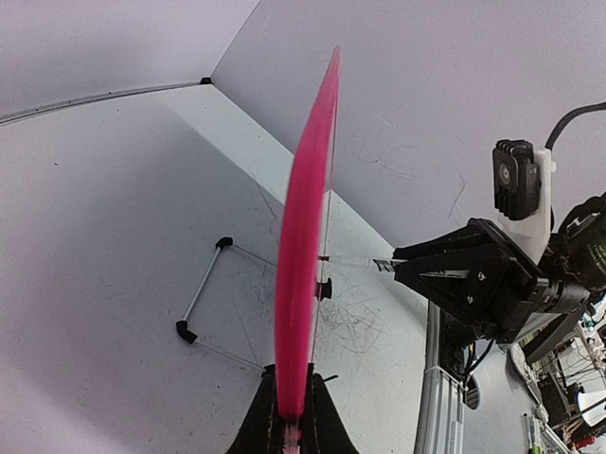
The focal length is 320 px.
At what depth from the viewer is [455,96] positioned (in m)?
0.573

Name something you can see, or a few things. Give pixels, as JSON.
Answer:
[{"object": "wire stand", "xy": [204, 284]}]

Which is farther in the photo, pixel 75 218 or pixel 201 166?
pixel 201 166

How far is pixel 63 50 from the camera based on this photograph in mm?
330

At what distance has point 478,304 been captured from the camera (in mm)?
209

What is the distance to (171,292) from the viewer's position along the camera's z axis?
320mm

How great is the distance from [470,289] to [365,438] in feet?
0.822

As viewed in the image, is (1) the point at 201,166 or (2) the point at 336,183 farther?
(2) the point at 336,183

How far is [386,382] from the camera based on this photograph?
419 millimetres

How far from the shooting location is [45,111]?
0.355 meters

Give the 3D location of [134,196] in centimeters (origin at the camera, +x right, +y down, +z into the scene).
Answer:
(-19.9, -3.1, 36.8)

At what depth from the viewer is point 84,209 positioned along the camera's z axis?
30.8 cm

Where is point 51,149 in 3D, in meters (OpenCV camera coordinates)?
(-0.308, -0.090, 0.321)

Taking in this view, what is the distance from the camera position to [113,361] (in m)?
0.234

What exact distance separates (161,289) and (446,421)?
1.540 feet

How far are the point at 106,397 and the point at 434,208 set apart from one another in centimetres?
68.4

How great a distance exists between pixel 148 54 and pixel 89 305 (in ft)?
1.512
